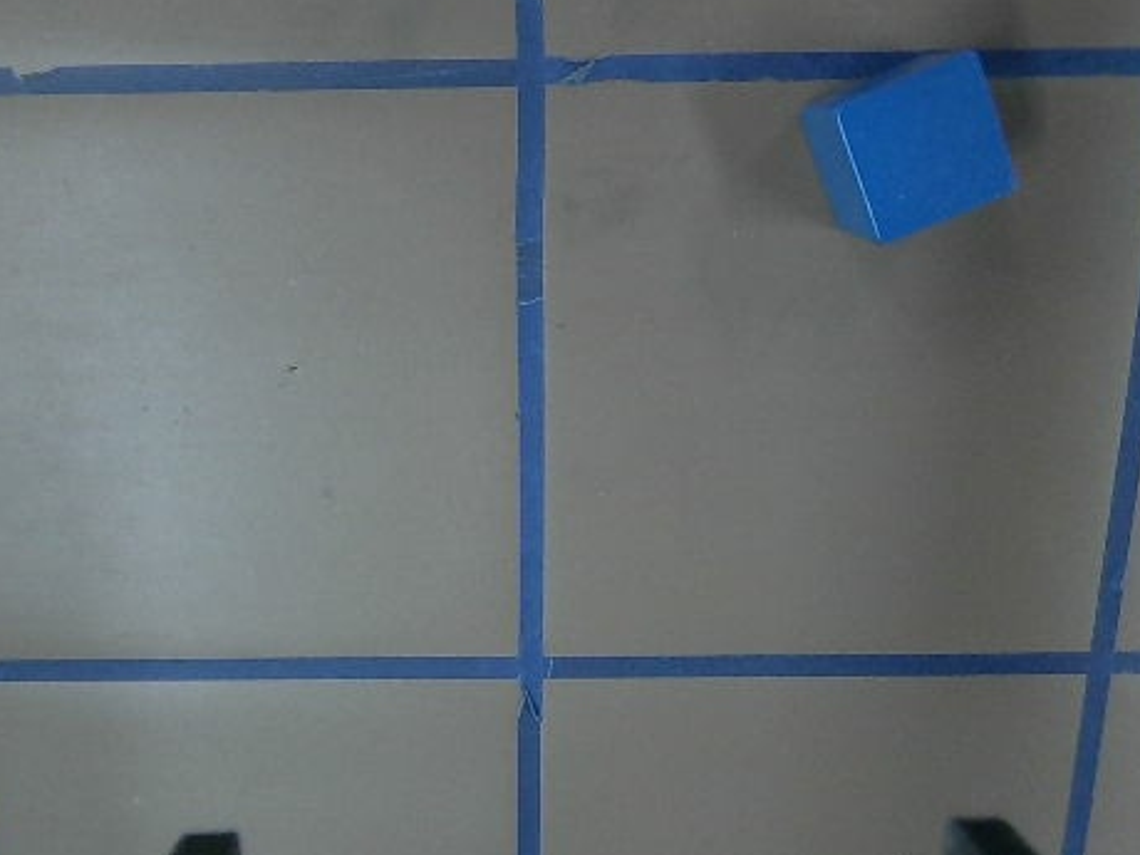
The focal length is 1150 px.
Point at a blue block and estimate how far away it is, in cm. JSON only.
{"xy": [910, 149], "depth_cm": 37.7}
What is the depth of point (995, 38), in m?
0.418
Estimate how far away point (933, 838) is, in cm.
50.8
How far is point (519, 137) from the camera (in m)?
0.429
